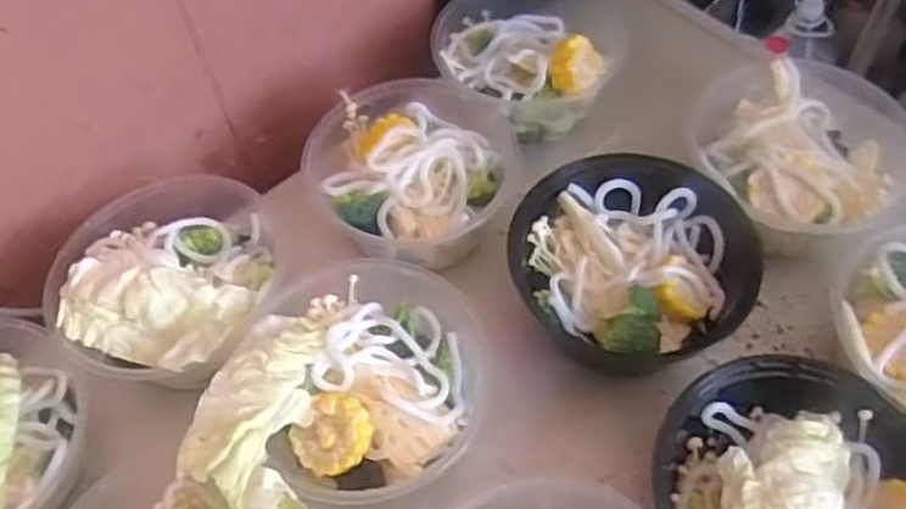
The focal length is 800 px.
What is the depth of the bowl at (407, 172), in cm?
63.0
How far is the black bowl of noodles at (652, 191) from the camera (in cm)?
57.6
